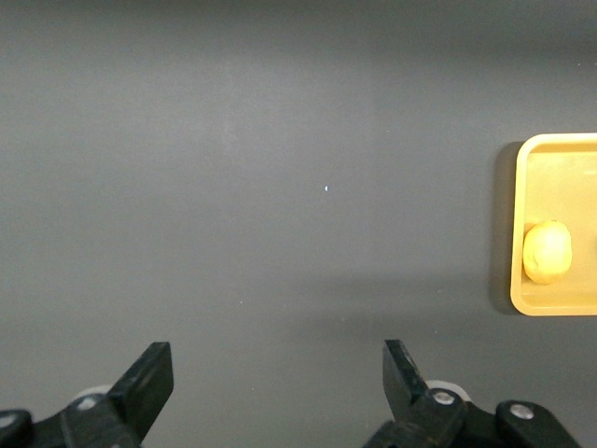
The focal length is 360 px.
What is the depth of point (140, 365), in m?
0.128
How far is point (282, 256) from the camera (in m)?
0.559
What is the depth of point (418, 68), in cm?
52.2
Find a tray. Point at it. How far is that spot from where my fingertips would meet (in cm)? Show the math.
Where the fingertips would meet: at (278, 364), depth ≈ 16.4 cm
Tray: at (556, 163), depth ≈ 53.3 cm
Forward = object depth - fingertip depth = 53.3 - 16.4 = 36.9 cm
Right of the fingertips ≈ 39.0 cm
Down from the fingertips ≈ -15.8 cm
Distance = √(forward² + right² + down²) = √(36.9² + 39.0² + (-15.8)²) = 56.0 cm
